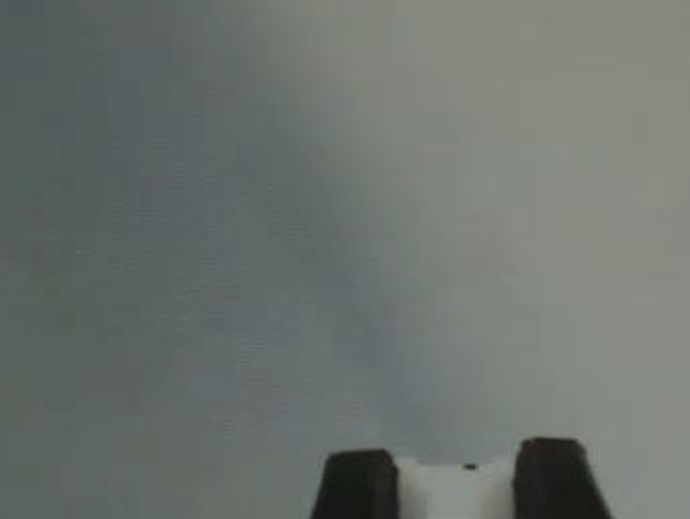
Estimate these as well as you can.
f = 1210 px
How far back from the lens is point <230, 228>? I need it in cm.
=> 22.2cm.
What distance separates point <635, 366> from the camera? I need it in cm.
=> 23.5cm.
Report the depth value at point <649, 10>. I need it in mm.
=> 210mm.
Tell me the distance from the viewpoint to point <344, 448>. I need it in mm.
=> 240mm.
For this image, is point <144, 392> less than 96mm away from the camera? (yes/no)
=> No.
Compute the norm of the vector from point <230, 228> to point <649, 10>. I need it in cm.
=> 8.4cm.
